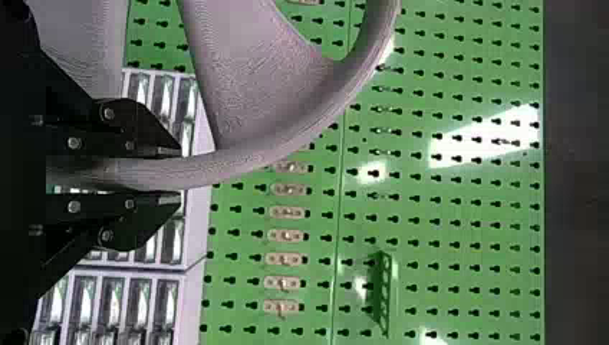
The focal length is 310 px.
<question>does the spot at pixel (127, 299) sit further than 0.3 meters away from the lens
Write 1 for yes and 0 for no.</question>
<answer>1</answer>
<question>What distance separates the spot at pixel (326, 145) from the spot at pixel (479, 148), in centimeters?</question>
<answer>35.5 centimeters</answer>
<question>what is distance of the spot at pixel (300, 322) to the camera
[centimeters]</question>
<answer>64.0 centimeters</answer>
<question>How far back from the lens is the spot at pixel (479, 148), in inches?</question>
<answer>28.0 inches</answer>
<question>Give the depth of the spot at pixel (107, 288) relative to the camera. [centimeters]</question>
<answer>47.1 centimeters</answer>
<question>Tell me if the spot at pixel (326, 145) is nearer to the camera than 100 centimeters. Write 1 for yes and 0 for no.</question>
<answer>1</answer>
